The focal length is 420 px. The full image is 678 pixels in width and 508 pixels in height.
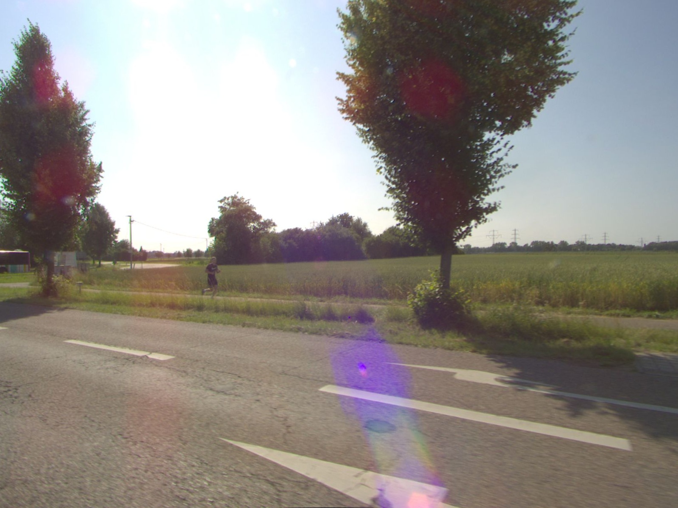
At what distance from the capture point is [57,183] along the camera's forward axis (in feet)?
62.2

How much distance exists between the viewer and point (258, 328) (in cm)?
987

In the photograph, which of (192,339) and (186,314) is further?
(186,314)

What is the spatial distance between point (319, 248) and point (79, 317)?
59.9m

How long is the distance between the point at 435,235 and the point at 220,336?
5245mm

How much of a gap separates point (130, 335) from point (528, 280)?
12820mm

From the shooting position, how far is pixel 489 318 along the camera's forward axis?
9.38 m

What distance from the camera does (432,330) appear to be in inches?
372

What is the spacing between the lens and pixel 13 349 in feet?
23.2

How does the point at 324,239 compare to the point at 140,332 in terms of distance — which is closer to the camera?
the point at 140,332

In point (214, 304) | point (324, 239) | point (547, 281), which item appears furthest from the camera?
point (324, 239)

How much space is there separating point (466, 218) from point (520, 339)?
2835mm

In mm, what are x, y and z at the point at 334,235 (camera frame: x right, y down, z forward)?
(-705, -3138, 73436)

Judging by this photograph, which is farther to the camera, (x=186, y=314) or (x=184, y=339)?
(x=186, y=314)

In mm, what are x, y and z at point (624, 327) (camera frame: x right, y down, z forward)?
(6767, 1665, 10040)

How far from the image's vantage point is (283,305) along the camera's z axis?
41.9ft

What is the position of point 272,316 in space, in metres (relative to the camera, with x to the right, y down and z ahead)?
(-1.98, 1.80, 12.36)

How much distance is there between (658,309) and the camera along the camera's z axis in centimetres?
1237

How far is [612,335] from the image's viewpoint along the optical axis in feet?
27.4

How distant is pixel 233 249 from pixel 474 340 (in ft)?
171

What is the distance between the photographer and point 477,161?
913 cm

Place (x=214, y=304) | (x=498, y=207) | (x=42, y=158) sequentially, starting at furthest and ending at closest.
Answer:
(x=42, y=158), (x=214, y=304), (x=498, y=207)

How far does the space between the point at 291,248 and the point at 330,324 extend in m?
56.2
